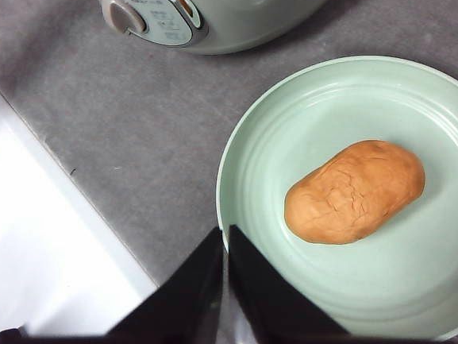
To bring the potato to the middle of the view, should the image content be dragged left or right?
left
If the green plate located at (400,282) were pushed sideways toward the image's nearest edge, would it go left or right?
right
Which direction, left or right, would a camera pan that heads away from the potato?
left
